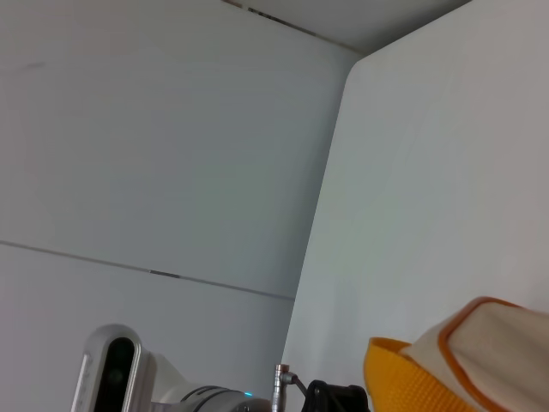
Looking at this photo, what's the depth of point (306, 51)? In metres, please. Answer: It's 0.802 m away.
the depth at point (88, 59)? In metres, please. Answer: That's 0.706 m.
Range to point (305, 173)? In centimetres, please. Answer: Its depth is about 81.9 cm.
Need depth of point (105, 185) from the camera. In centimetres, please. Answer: It's 72.5 cm away.
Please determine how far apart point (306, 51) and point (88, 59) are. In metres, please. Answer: ~0.316 m
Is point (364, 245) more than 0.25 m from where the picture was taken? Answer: yes
